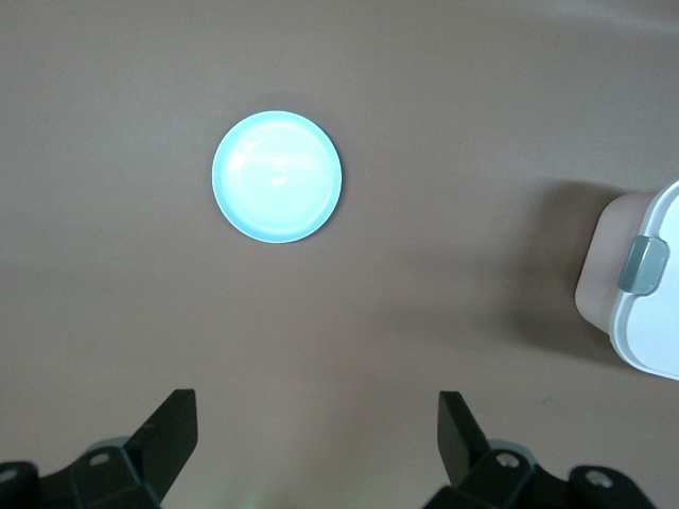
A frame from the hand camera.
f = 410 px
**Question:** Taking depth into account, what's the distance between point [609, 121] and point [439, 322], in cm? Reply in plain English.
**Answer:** A straight line from point [609, 121] to point [439, 322] would be 37.6 cm long.

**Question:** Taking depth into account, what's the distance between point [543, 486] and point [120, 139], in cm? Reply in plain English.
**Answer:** A straight line from point [543, 486] to point [120, 139] would be 66.2 cm long.

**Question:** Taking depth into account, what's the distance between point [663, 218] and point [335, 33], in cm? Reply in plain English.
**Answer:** A straight line from point [663, 218] to point [335, 33] would be 46.7 cm long.

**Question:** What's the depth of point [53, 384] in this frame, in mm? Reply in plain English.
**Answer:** Measured from the camera, point [53, 384] is 655 mm away.

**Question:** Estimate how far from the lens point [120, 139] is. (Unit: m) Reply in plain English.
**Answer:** The camera sees point [120, 139] at a depth of 0.596 m.

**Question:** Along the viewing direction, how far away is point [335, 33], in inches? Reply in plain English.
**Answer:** The estimated depth of point [335, 33] from the camera is 22.4 in.

